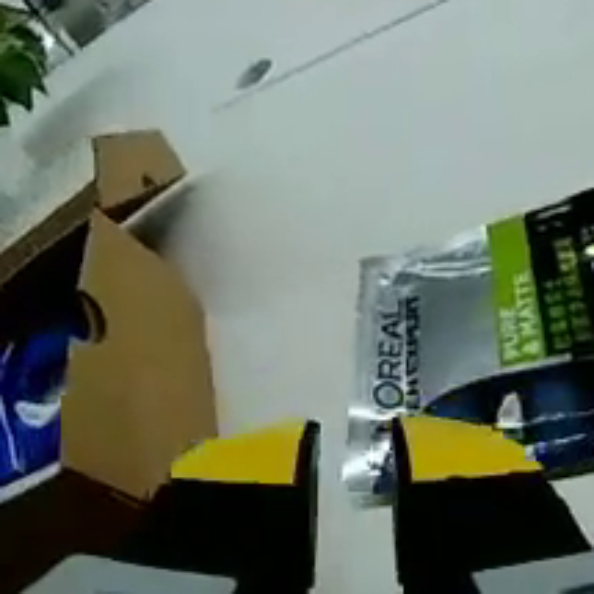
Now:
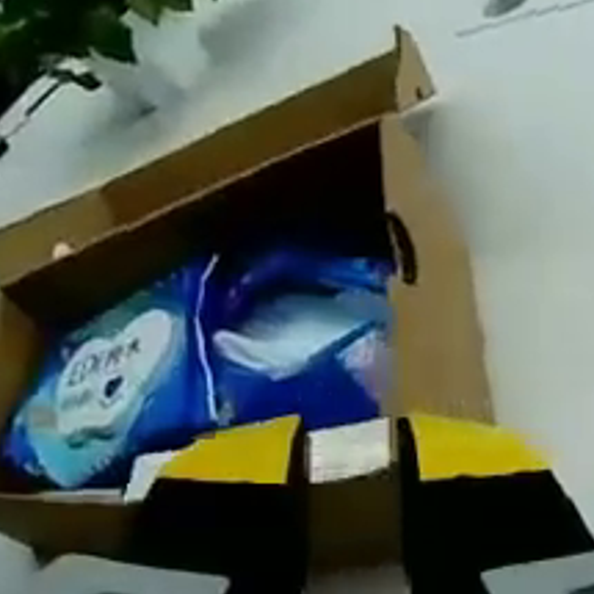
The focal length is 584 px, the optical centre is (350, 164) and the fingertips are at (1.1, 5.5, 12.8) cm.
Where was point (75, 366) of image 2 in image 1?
out of view
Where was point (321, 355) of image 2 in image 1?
[56, 411]
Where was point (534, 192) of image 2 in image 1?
[263, 246]
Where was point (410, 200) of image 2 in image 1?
[104, 278]
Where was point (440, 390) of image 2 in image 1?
[128, 430]
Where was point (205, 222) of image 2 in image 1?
out of view
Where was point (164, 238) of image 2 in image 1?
out of view
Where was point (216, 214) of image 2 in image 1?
[3, 310]
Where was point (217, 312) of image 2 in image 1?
[14, 388]
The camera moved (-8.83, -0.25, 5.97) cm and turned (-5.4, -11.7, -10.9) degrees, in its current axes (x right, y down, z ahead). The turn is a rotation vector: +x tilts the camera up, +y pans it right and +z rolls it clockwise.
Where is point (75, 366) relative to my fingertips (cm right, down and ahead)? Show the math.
Match in image 1: out of view, so can't triangulate
Estimated depth ≈ 31.3 cm
Right of the camera ≈ -16.8 cm
Down from the camera ≈ 12.3 cm
From the fingertips = (right, down, depth) - fingertips = (-16.8, 12.3, 31.3) - (1.1, 5.5, 12.8) = (-17.9, 6.8, 18.5) cm
Between the fingers? no
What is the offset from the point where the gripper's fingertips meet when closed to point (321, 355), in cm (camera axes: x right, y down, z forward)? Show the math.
Match in image 1: (56, 411)
Lens distortion: too large to triangulate
Estimated depth ≈ 20.7 cm
Right of the camera ≈ -1.1 cm
Down from the camera ≈ 7.0 cm
From the fingertips = (right, down, depth) - fingertips = (-1.1, 7.0, 20.7) - (1.1, 5.5, 12.8) = (-2.2, 1.5, 7.9) cm
Between the fingers? no
